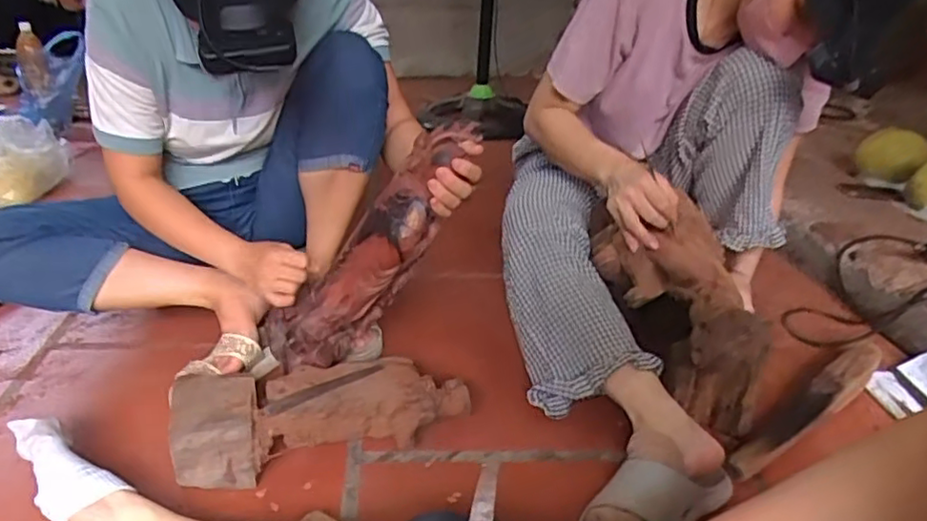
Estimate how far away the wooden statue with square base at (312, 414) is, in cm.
84.5
